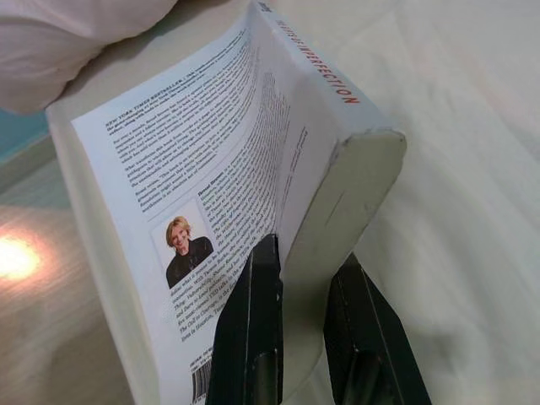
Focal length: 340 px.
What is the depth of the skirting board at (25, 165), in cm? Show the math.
Real size ≈ 5.5 cm
Edges: (18, 153), (30, 172)
Apparent size = sqrt((30 - 18)^2 + (172 - 153)^2) = 22 px
Depth = focal length * real size / apparent size = 340 * 5.5 / 22 = 85.0 cm
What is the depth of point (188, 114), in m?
0.194
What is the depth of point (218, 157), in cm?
17.4
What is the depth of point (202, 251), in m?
0.149
